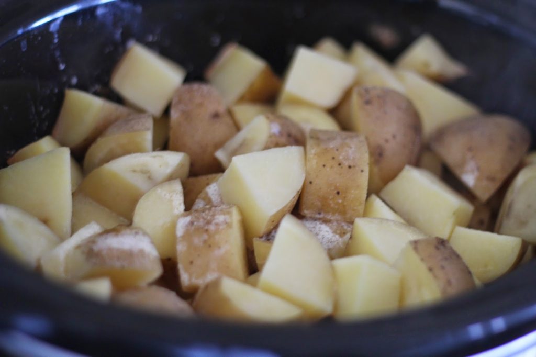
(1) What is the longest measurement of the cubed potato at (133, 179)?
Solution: around 0.044 meters
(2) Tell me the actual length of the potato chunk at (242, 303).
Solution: around 0.036 meters
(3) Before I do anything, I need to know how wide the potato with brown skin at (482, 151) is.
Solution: around 0.038 meters
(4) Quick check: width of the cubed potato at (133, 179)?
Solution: around 0.024 meters
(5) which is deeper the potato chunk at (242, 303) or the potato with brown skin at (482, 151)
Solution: the potato with brown skin
